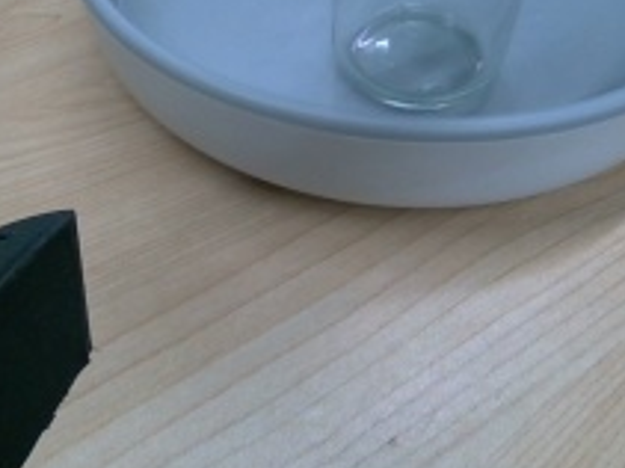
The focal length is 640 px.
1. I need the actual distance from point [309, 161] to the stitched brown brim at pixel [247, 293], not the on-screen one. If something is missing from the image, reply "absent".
absent
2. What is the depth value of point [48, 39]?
It's 25.5 centimetres away.
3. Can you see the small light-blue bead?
no
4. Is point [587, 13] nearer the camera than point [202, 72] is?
no
